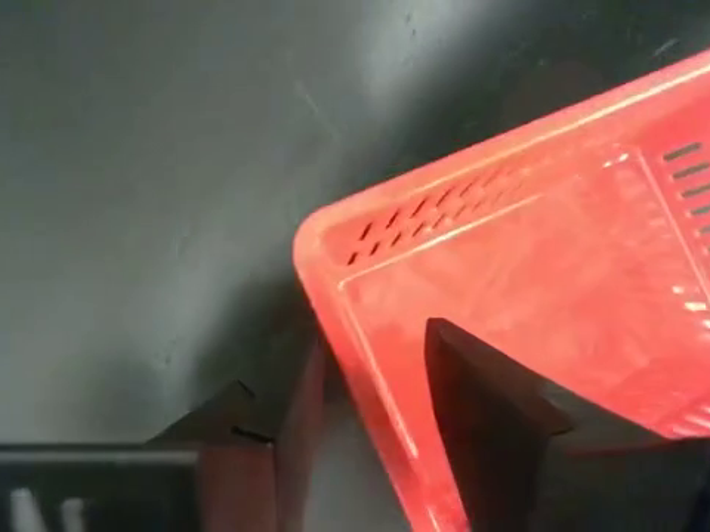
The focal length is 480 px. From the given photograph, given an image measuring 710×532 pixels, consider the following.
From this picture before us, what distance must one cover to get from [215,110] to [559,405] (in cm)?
13.2

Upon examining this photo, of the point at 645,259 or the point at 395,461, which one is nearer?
the point at 395,461

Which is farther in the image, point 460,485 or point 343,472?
point 343,472

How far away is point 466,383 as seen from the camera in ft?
0.271

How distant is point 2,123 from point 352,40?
0.370 feet

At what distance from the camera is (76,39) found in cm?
14.7

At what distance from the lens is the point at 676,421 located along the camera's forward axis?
0.516 ft

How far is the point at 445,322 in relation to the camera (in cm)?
10.4

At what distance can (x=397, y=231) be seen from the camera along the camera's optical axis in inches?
5.05

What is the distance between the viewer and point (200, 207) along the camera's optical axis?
0.148 m

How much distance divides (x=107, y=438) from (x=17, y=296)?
48mm

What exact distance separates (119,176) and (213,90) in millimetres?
40

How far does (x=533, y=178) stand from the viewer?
0.145 metres

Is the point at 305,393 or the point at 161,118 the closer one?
the point at 305,393

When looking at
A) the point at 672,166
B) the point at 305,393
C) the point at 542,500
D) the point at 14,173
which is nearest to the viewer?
the point at 542,500

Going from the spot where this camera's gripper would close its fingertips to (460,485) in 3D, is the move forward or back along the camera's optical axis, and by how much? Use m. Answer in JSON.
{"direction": "back", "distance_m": 0.022}

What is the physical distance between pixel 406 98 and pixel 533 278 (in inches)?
2.94

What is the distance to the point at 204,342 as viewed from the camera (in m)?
0.143

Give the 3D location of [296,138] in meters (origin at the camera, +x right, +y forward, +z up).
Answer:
(-0.019, 0.157, 0.042)

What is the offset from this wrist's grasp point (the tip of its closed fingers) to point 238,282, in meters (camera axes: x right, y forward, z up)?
(-0.043, 0.038, 0.014)

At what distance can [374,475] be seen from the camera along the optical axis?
148mm

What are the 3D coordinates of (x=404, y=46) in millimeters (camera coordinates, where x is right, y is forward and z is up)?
(17, 169, 77)

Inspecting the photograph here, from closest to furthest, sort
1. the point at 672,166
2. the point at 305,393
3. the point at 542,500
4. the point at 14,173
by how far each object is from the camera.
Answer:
the point at 542,500
the point at 305,393
the point at 14,173
the point at 672,166

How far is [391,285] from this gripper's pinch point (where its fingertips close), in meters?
0.045

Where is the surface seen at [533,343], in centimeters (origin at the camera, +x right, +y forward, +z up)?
(5.8, 15.9, -2.5)

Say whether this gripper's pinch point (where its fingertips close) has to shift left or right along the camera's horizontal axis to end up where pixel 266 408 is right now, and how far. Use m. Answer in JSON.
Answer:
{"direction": "left", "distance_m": 0.020}

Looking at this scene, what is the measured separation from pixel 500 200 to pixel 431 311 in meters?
0.042
